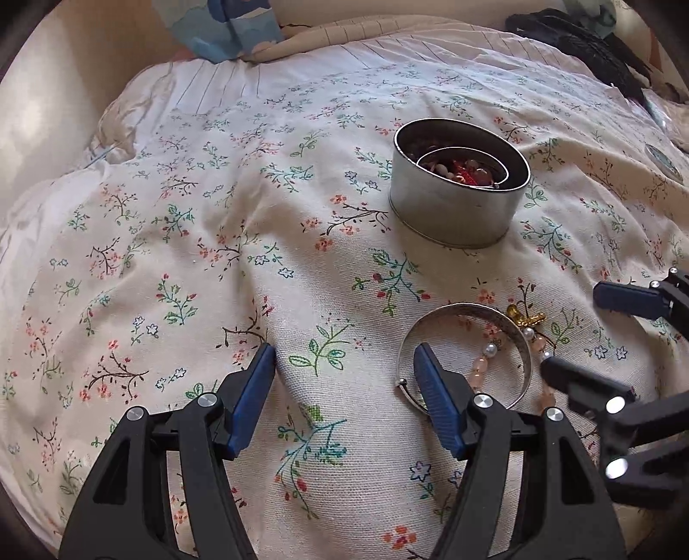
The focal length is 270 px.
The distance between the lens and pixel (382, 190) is 189 millimeters.
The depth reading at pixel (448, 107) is 234 millimeters.
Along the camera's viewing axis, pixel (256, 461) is 102 millimeters out.
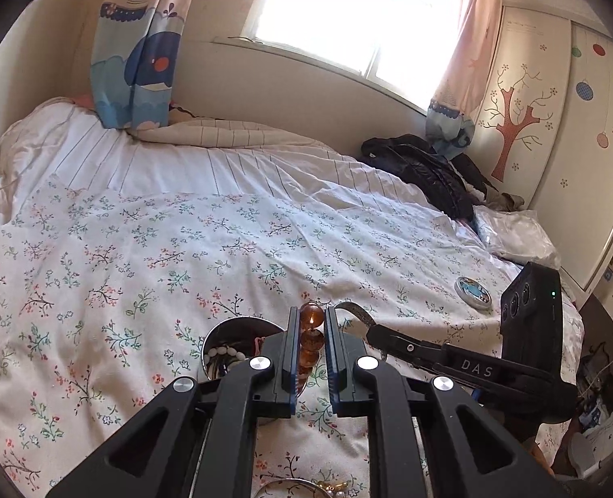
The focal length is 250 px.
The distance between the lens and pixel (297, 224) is 474 millimeters.
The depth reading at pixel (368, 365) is 74 millimeters.
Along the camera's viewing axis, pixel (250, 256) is 356 millimeters out.
